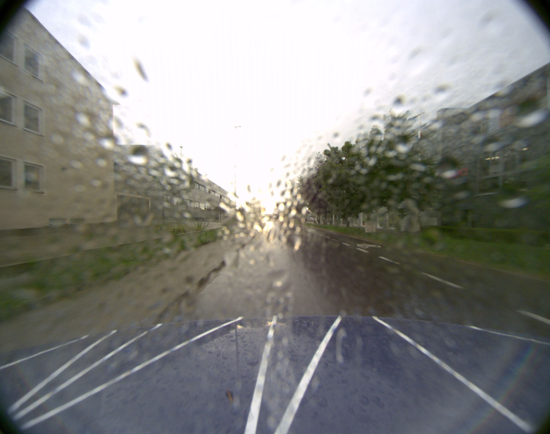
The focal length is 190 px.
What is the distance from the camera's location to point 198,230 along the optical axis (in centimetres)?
1187

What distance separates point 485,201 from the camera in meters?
11.7

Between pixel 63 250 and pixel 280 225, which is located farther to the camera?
pixel 280 225

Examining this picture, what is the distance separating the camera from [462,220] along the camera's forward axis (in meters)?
13.4

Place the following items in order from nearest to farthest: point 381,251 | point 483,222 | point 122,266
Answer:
point 122,266, point 381,251, point 483,222

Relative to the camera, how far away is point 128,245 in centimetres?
698

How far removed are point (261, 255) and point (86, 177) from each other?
15.3m

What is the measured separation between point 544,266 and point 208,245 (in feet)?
39.2

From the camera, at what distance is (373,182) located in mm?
10642

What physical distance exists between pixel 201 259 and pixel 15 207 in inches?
457

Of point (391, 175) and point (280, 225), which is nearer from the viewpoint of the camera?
point (391, 175)

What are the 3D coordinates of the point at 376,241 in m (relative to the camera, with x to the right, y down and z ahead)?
(5.66, 1.28, 10.93)

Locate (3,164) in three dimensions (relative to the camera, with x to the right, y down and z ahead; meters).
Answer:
(-13.99, -2.79, 9.91)

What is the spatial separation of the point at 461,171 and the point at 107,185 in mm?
27000

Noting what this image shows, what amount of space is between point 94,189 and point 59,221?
343 centimetres

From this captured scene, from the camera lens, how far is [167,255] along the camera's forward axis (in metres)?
6.93

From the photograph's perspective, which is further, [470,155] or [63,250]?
[470,155]

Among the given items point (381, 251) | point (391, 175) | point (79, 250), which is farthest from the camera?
point (391, 175)

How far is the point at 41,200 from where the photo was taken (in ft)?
37.5

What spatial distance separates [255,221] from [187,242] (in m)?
23.8

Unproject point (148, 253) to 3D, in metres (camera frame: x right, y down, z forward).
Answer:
(-4.08, 1.12, 6.18)

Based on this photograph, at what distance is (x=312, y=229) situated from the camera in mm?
26854

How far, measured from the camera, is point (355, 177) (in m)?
13.7
